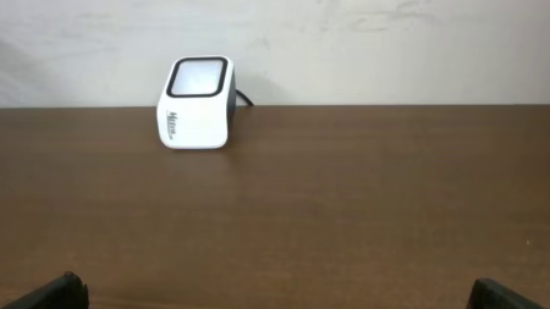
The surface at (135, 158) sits 50.7 centimetres from the camera.
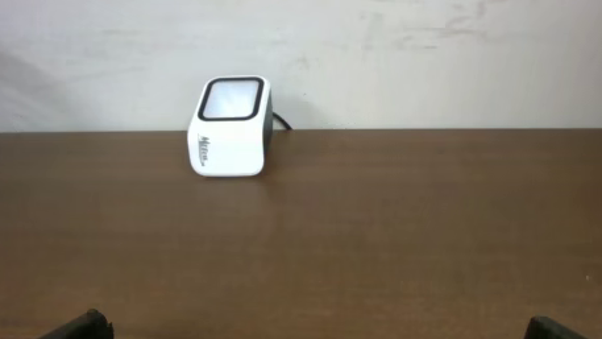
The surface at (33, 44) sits 63.3 centimetres from the camera.
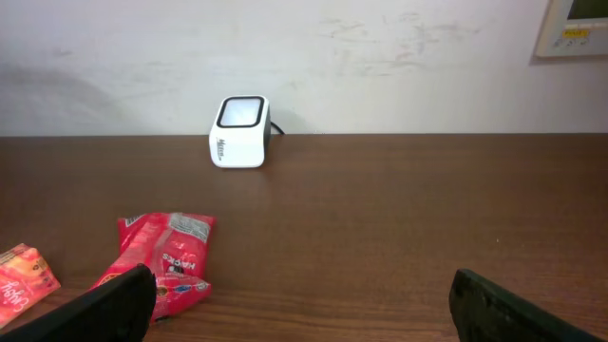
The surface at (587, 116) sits 56.6 centimetres from the camera.
